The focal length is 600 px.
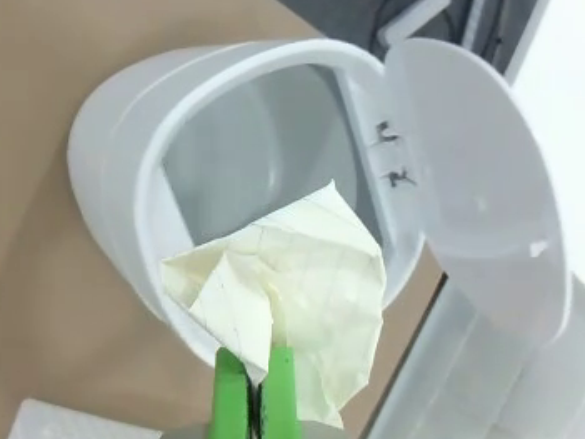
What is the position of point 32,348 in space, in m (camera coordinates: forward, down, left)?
(0.330, 0.076, 0.153)

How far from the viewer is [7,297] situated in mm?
316

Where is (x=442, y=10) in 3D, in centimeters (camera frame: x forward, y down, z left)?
(157.6, -57.4, -41.7)

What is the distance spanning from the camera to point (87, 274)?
33.8 cm

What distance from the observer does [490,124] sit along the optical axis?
0.176 meters

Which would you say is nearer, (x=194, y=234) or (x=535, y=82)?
(x=194, y=234)

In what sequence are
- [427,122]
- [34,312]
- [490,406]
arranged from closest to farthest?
[427,122]
[34,312]
[490,406]

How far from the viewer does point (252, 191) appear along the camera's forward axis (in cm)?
38.0

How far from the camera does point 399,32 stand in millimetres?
1475

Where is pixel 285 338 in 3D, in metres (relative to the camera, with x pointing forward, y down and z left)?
(0.142, 0.028, 0.001)

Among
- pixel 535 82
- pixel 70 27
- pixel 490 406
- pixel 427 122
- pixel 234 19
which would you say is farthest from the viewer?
pixel 490 406

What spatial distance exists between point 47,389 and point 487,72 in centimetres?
30.8

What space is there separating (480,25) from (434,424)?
112.7cm

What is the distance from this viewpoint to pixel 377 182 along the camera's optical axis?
270 mm

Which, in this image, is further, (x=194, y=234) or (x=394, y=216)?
(x=194, y=234)

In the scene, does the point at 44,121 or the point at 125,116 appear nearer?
the point at 125,116

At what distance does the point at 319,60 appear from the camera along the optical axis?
0.235 metres

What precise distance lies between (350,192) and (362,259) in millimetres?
178

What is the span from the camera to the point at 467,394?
1455 mm

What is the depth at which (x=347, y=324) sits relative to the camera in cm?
14.5

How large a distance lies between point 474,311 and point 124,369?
1301 millimetres

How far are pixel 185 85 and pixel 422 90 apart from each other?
0.086m
